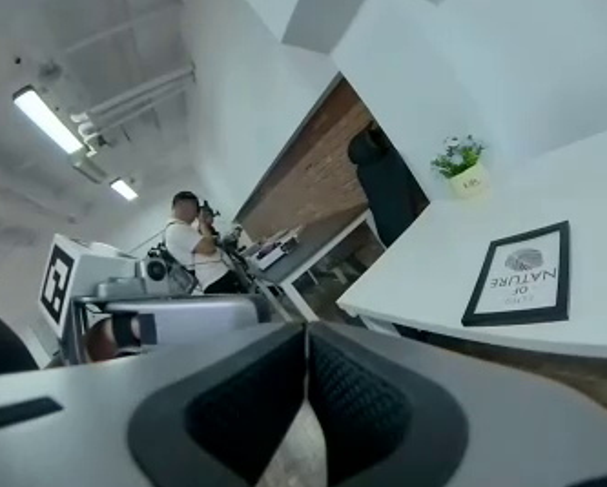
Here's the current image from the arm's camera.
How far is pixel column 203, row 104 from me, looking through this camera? 279.0 centimetres
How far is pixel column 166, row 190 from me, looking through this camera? 495.9 centimetres
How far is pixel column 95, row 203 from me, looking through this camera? 456.6 centimetres
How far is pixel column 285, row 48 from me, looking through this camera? 124.7 centimetres
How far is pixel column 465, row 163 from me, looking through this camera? 69.8 centimetres
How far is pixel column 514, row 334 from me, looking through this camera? 30.6 centimetres
